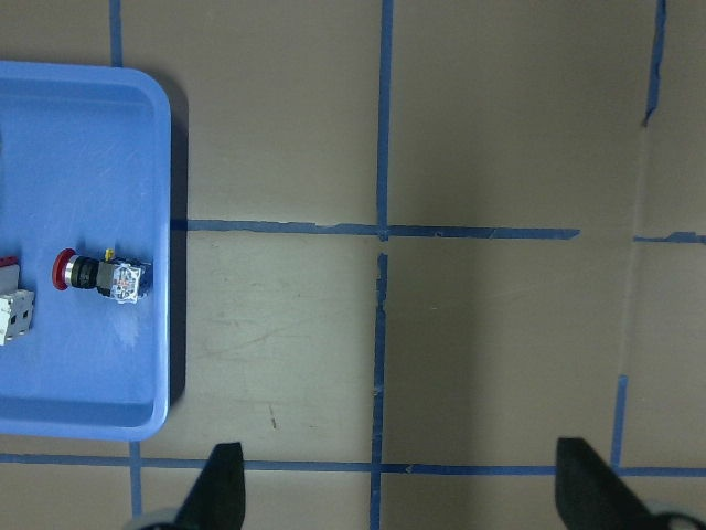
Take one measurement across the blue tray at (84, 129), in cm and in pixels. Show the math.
Physical size ~ 32.9 cm
Edge pixels: (84, 66), (84, 437)
Apparent size = 437 - 66 = 371 px
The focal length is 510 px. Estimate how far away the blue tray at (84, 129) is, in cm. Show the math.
Depth = focal length * physical size / apparent size = 510 * 32.9 / 371 = 45.2 cm
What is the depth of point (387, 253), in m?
0.481
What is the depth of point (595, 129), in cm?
46.6
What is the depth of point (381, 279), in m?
0.485
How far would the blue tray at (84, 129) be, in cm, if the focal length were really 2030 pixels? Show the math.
Depth = focal length * physical size / apparent size = 2030 * 32.9 / 371 = 180.0 cm
